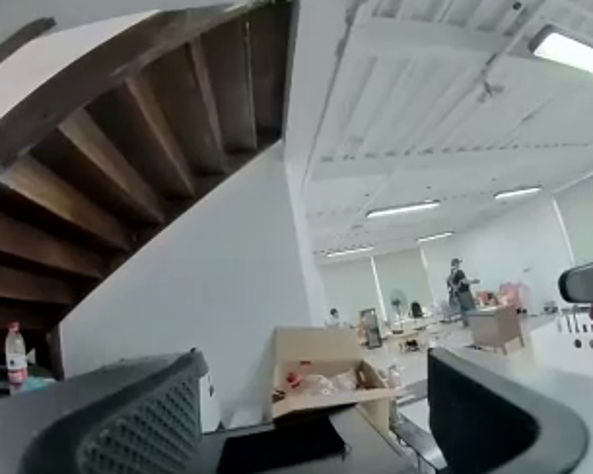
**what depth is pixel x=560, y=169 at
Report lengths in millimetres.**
Depth: 3988 mm.

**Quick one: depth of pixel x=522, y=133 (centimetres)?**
I'd say 274.7 cm.

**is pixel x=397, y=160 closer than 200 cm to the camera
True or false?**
false

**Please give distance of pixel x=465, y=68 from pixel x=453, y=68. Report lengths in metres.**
Somewhere around 0.097 m.

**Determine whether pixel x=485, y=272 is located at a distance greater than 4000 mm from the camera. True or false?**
true

